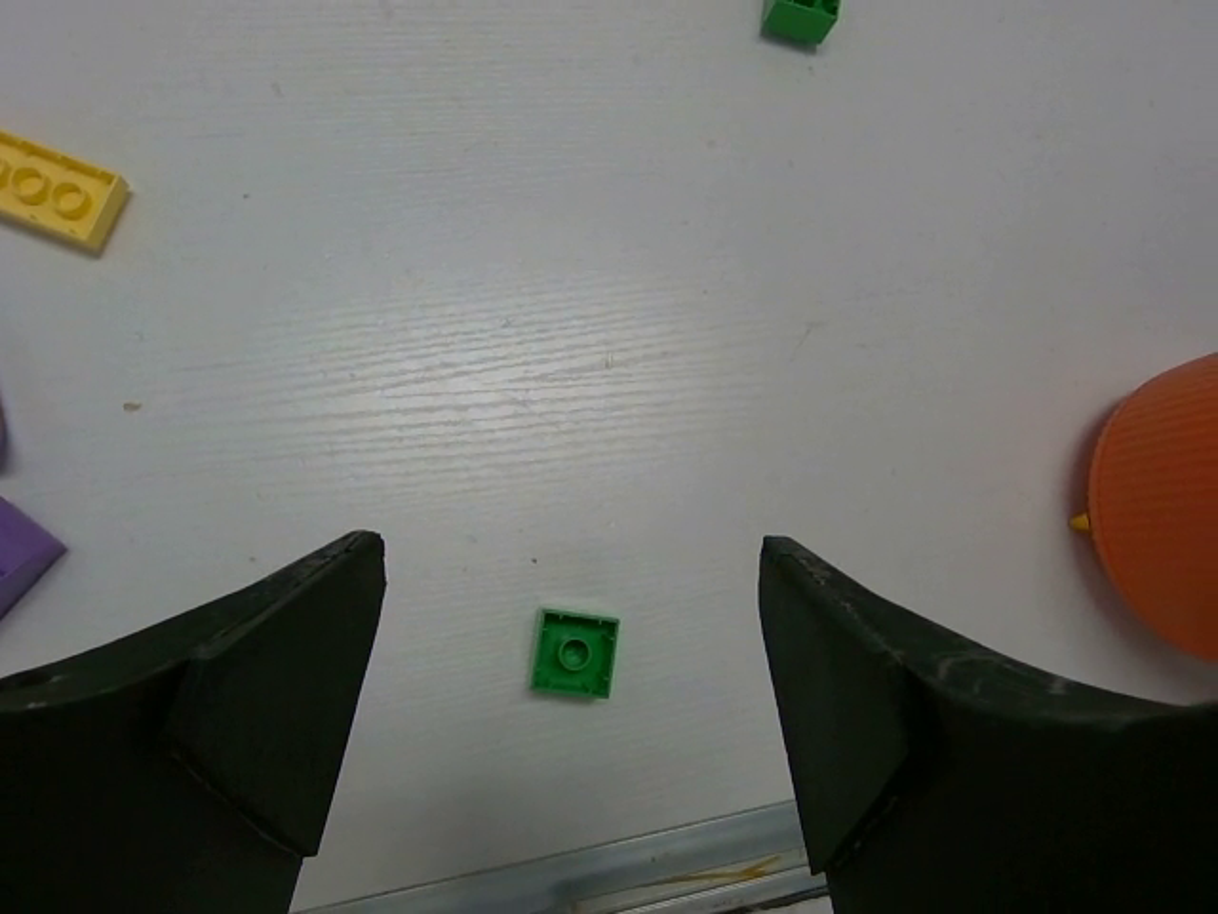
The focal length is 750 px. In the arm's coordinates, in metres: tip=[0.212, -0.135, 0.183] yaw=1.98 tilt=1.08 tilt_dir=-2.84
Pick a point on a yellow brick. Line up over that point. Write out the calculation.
Yellow brick: pixel (58, 195)
Where the gripper would land: (504, 575)
Offset right in the image ≈ -0.186 m
Offset up in the image ≈ 0.151 m
Image right, in the arm's axes = (cos(yaw), sin(yaw)) = (cos(1.98), sin(1.98)) = (-0.398, 0.917)
Image up, in the arm's axes = (-sin(yaw), cos(yaw)) = (-0.917, -0.398)
Move = offset right × image right + offset up × image up = -0.186 × (-0.398, 0.917) + 0.151 × (-0.917, -0.398) = (-0.064, -0.231) m
Goal = tip + move = (0.212, -0.135) + (-0.064, -0.231) = (0.148, -0.366) m
Distance to move = √((-0.064)² + (-0.231)²) = 0.240 m
Lined up before the move (within 0.02 m)? 0.240 ≥ 0.02, so no
